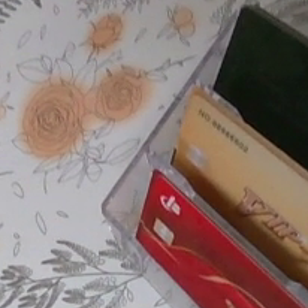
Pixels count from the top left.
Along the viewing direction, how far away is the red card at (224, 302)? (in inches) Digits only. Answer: 9.5
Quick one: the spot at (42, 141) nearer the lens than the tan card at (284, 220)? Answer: No
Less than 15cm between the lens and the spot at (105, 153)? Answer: No
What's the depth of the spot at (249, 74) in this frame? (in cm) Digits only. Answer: 22.5
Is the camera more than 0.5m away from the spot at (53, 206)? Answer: No
